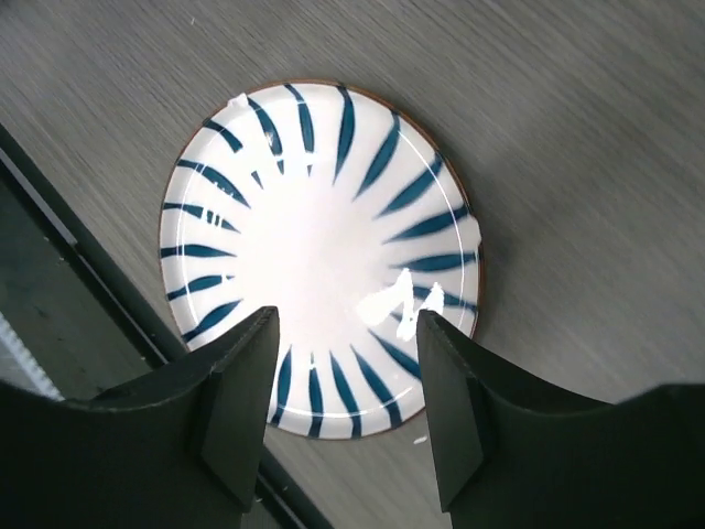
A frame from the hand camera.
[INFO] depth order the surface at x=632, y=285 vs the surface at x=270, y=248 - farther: the surface at x=270, y=248
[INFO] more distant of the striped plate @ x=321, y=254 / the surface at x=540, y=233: the striped plate @ x=321, y=254
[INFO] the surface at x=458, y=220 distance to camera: 8 inches
